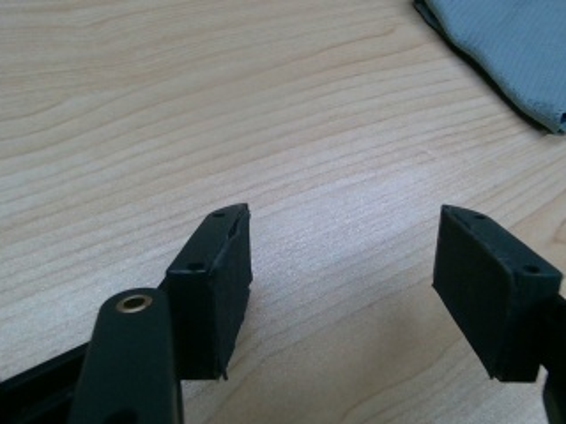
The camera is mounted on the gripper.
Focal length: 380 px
Prompt: Of the spot at (198, 320) and the spot at (147, 257), which has the smaller depth?
Response: The spot at (198, 320) is closer.

Prompt: Tell me how far into the scene the spot at (29, 269) sits, measured from the camera. Give it in mm.
Response: I'd estimate 111 millimeters.

Prompt: I'd like the distance from the camera to the spot at (161, 92). Give it in mm.
Response: Depth: 155 millimeters.

Prompt: Depth-wise, which is further back, the spot at (227, 212) or the spot at (382, 223)?
Response: The spot at (382, 223) is deeper.

